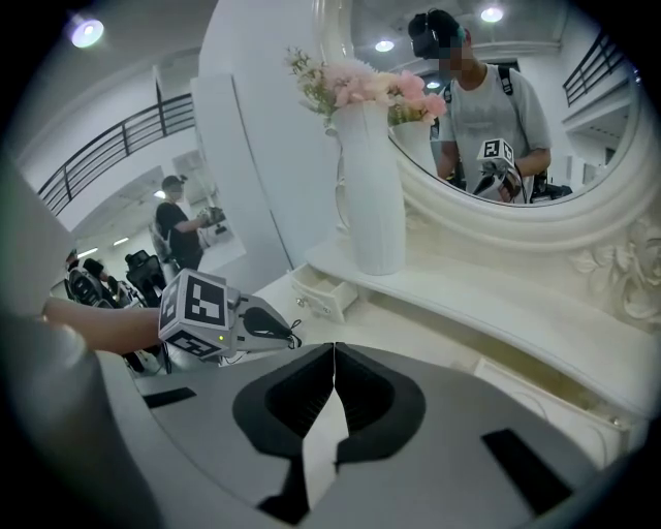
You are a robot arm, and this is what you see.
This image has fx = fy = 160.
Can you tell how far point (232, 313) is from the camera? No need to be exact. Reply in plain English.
Approximately 188 mm.
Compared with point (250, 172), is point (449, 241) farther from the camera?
No.
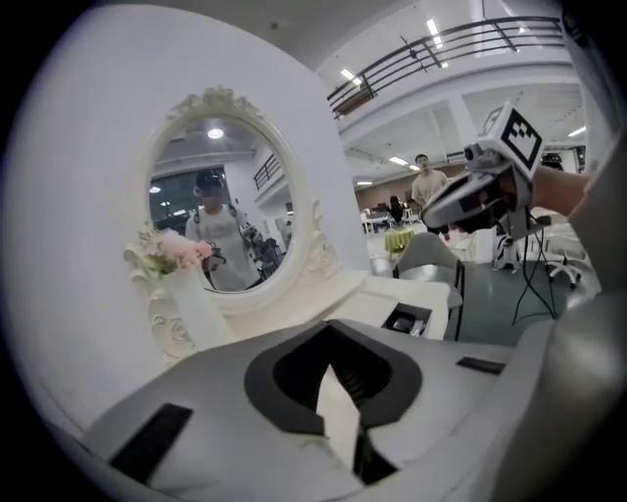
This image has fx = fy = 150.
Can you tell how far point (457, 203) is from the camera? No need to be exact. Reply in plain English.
Approximately 133 mm.
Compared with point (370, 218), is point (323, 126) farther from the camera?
No.
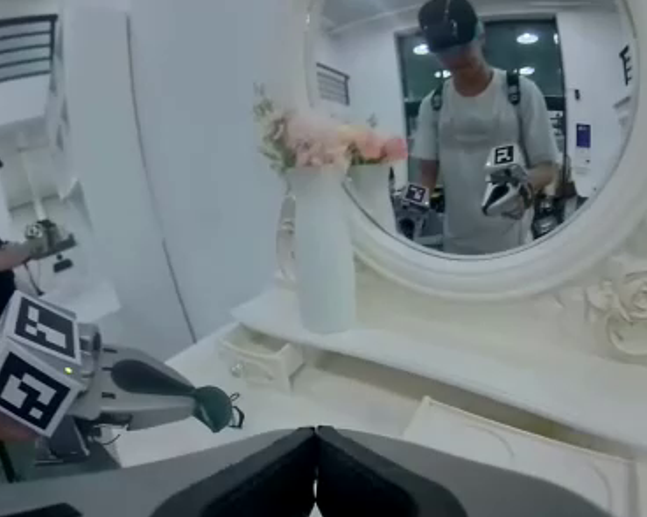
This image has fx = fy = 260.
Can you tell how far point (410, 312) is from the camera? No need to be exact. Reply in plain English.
Approximately 399 mm.
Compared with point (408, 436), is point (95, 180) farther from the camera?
Yes.
